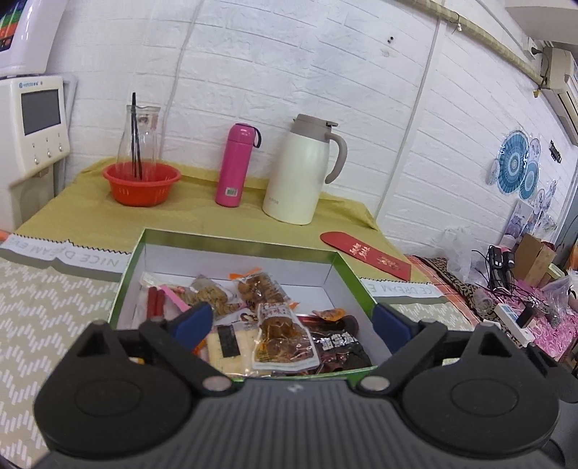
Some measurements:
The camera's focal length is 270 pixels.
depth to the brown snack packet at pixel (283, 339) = 0.248 m
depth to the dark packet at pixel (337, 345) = 0.277 m
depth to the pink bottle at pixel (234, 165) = 0.585 m
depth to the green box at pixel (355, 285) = 0.344 m
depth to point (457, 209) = 0.925 m
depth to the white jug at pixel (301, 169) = 0.590 m
